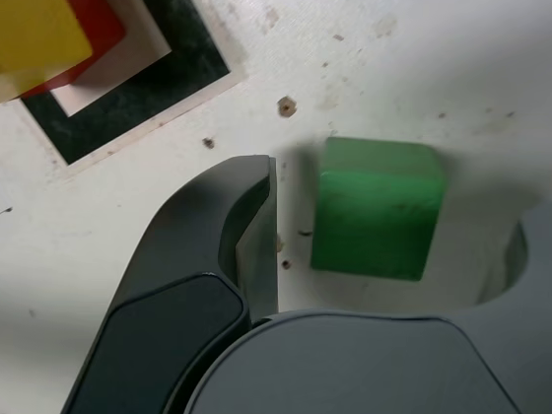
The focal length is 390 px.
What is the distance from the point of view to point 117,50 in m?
0.158

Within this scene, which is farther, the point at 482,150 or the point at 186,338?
the point at 482,150

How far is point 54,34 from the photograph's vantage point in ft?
0.366

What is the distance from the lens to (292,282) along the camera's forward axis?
194 mm

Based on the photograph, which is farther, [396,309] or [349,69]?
[396,309]

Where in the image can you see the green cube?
(377,207)

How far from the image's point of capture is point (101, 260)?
21.1cm

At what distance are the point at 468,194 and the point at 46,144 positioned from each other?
195mm

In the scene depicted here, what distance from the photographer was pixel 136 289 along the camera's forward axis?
0.244 ft

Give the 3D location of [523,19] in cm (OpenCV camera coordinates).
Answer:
(8.2, -6.3, 13.0)

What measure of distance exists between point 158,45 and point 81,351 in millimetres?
206

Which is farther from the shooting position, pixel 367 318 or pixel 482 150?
pixel 482 150

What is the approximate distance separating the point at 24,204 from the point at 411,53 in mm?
204

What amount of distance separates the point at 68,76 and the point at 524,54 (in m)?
0.171

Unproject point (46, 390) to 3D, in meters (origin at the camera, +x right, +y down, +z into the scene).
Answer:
(-0.171, 0.137, 0.278)

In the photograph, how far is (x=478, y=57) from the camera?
0.451 ft

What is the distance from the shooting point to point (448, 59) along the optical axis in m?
0.139

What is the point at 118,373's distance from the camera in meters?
0.061
